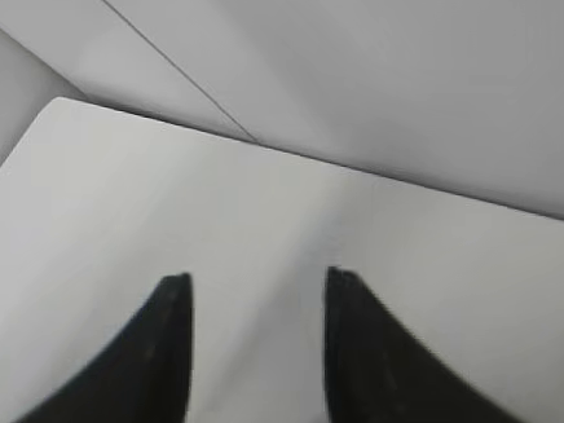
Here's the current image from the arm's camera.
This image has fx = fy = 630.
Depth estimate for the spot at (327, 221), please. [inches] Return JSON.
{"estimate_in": 14}
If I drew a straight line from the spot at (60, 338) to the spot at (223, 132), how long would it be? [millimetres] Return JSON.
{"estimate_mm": 197}
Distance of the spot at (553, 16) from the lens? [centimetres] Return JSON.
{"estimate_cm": 16}
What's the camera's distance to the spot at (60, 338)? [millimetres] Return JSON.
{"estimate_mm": 478}
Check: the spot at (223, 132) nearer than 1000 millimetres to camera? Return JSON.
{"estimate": true}
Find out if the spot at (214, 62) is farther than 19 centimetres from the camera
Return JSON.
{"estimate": true}
